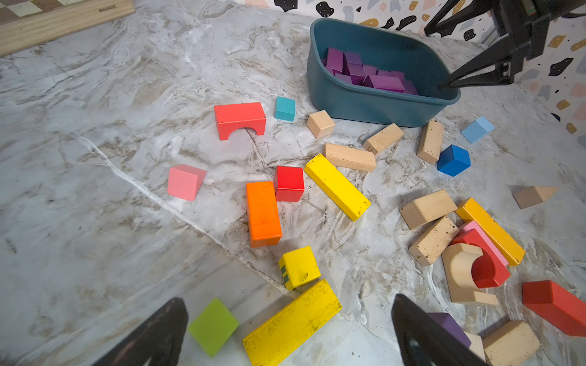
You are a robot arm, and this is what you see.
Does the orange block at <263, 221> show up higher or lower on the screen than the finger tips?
Higher.

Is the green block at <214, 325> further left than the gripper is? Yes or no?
Yes.

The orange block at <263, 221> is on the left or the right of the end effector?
Left.

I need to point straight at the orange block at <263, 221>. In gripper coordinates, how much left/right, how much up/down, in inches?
Left 1.0 in, then down 1.0 in.

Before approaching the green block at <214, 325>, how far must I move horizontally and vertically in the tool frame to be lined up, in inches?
Left 2.4 in, then down 3.2 in.

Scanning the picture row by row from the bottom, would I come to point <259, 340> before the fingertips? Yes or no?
Yes.

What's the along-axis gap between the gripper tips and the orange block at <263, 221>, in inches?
Approximately 3.9 in.

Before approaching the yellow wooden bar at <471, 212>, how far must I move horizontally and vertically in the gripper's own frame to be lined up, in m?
Right 0.249 m, then down 0.067 m.

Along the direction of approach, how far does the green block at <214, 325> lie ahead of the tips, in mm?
Approximately 40 mm.

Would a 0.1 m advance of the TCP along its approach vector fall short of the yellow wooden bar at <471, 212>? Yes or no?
Yes.

